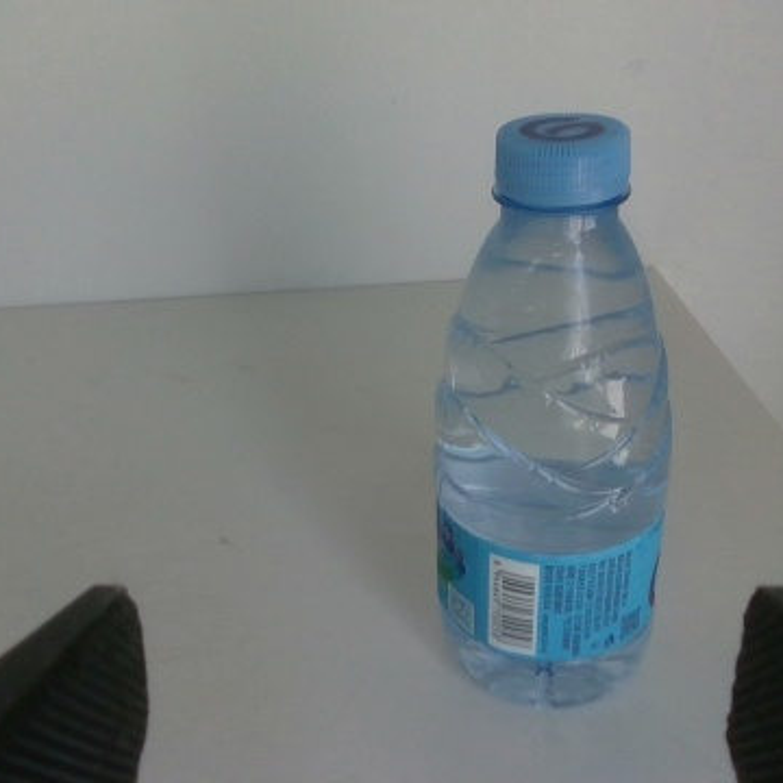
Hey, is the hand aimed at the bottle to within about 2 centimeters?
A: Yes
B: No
B
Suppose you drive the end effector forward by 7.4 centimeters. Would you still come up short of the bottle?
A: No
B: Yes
B
